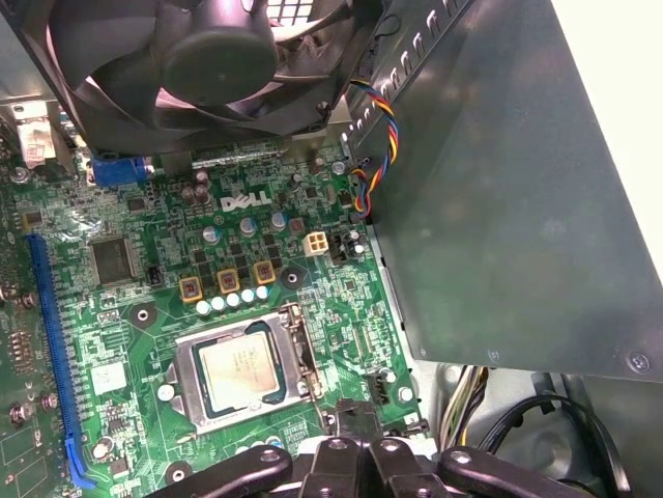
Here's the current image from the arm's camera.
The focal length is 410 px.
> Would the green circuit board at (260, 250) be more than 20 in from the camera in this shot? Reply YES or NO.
NO
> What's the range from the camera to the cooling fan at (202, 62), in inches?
4.7 in
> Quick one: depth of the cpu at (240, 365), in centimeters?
19.8 cm
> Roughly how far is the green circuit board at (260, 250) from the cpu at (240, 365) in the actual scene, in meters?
0.060 m
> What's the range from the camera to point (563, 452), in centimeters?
25.6 cm
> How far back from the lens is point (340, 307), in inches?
8.8 in
